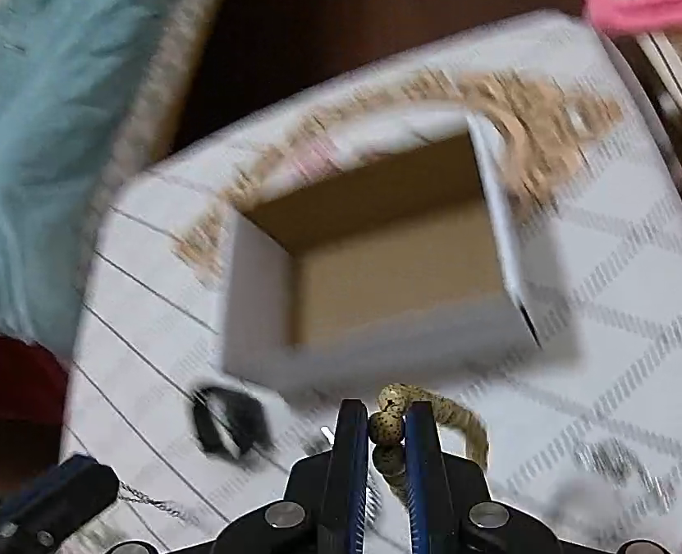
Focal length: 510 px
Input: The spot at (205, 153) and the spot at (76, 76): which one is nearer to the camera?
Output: spot at (205, 153)
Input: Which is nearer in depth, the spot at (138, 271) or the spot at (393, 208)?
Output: spot at (393, 208)
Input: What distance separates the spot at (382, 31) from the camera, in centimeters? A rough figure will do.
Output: 125
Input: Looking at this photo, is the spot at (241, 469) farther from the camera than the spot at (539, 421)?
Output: yes
